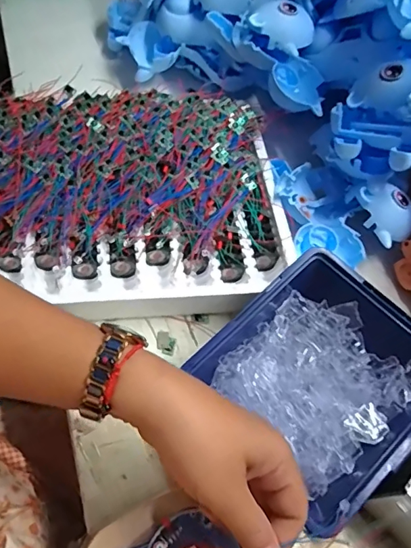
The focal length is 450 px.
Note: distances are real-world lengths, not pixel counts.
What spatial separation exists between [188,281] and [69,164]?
0.158 m

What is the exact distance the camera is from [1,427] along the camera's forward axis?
0.464 metres

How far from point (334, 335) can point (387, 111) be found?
0.737 ft

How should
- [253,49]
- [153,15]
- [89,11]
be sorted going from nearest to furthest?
[253,49], [153,15], [89,11]

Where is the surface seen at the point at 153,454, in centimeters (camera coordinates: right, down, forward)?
(-4.2, 14.1, 35.1)

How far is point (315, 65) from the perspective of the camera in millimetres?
506

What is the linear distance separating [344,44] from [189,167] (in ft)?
0.733

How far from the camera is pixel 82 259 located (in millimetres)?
390

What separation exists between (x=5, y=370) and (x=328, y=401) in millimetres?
245

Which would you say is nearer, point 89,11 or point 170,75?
point 170,75

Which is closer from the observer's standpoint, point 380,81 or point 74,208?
point 74,208

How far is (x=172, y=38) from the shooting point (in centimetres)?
54.1

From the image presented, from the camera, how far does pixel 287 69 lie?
0.502 metres

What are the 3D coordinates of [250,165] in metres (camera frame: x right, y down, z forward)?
(0.043, -0.109, 0.460)

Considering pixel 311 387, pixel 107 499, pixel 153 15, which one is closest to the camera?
pixel 107 499

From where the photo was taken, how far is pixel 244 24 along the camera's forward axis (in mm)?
470

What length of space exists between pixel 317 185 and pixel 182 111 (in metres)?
0.160

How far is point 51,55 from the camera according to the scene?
2.109 feet

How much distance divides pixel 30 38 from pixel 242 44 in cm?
34.1

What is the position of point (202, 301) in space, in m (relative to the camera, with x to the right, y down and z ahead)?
(-0.004, 0.023, 0.394)

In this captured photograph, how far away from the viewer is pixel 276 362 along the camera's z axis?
1.224 ft

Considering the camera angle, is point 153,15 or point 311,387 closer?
point 311,387

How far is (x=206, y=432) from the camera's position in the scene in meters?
0.232
